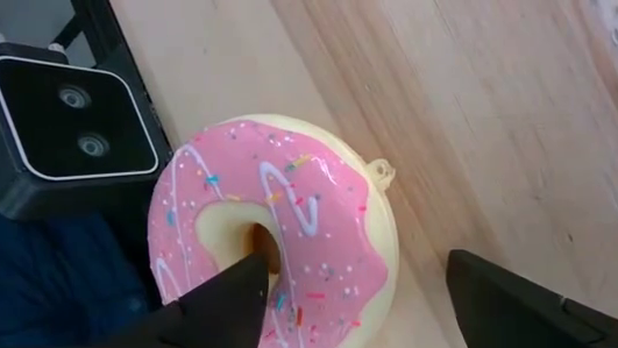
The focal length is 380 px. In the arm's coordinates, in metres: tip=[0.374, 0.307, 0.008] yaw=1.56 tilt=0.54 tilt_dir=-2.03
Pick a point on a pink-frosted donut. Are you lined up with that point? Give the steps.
Pink-frosted donut: at (276, 279)
Where the gripper would land: (369, 271)
Error right in the image: about -0.022 m
Error up in the image: about -0.002 m
Image right, in the arm's axes = (cos(yaw), sin(yaw)) = (cos(1.56), sin(1.56)) = (0.011, 1.000)
Image up, in the arm's axes = (-sin(yaw), cos(yaw)) = (-1.000, 0.011)
Move = error right * image right + error up * image up = -0.022 * (0.011, 1.000) + (-0.002) * (-1.000, 0.011) = (0.002, -0.022) m
Goal = tip + move = (0.374, 0.307) + (0.002, -0.022) = (0.376, 0.285) m
Distance to move = sqrt(0.002^2 + (-0.022)^2) = 0.022 m
Lined up (within 0.02 m)? 0.022 >= 0.02, so no
